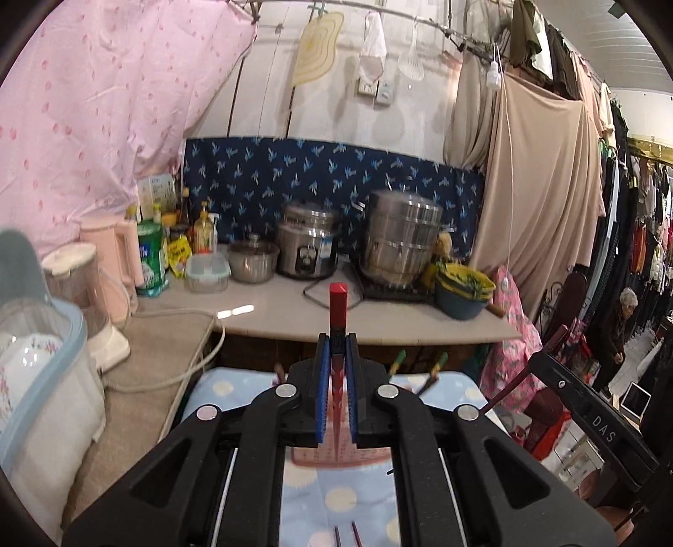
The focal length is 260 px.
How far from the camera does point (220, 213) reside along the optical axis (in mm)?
1103

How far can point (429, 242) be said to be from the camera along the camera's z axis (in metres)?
0.850

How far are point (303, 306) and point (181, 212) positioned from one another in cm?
64.4

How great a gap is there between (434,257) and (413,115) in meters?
0.737

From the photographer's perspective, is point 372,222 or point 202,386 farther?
point 372,222

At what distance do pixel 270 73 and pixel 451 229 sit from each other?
1150 mm

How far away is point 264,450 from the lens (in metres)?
0.050

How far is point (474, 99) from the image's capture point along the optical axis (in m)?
0.938

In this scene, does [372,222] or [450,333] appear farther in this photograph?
[372,222]

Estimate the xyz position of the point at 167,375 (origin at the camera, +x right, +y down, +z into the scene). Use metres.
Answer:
(-0.322, 0.195, 0.385)

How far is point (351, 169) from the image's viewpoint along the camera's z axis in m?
1.057

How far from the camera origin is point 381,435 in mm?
63

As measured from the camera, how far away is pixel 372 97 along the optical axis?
1.037m

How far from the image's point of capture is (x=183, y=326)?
0.531 metres

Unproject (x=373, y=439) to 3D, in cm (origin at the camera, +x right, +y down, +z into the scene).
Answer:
(1.0, 4.8, 6.3)

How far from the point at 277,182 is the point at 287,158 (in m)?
0.113

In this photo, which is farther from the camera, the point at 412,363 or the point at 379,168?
the point at 379,168

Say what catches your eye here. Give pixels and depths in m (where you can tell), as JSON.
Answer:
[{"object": "red chopstick", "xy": [337, 307]}, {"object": "counter", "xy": [274, 303], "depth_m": 0.765}]
